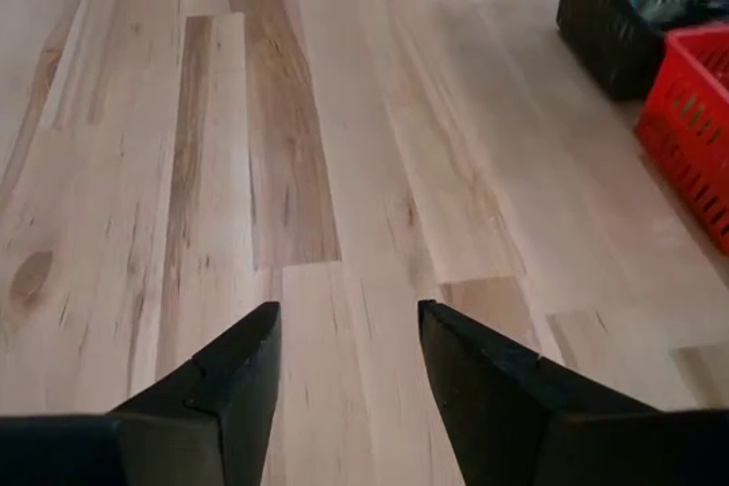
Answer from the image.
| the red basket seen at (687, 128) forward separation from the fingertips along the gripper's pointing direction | 128 millimeters |
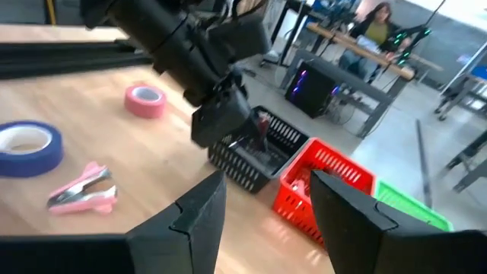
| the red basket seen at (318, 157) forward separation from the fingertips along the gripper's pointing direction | 275 millimeters |
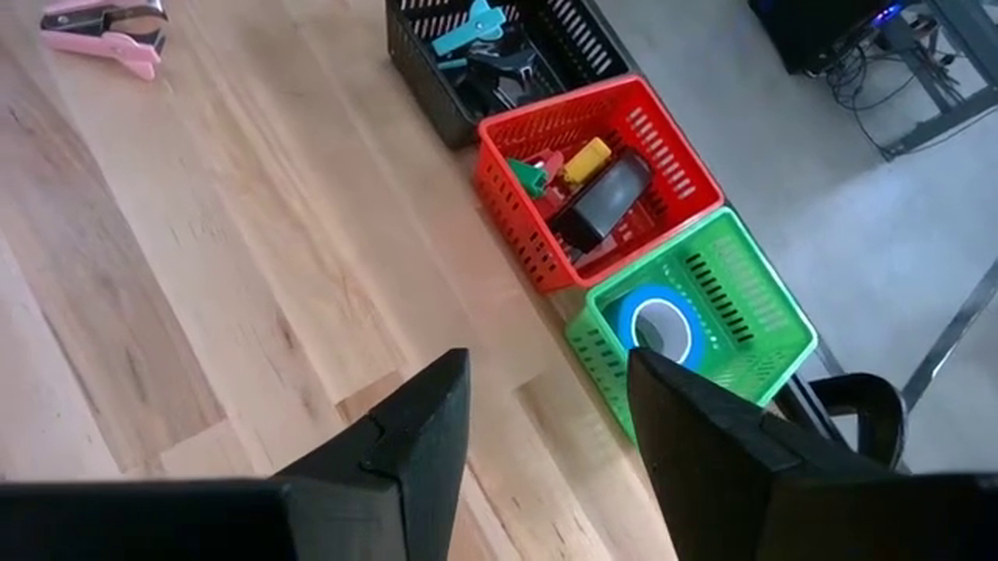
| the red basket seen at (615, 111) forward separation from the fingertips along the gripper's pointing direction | 304 millimeters |
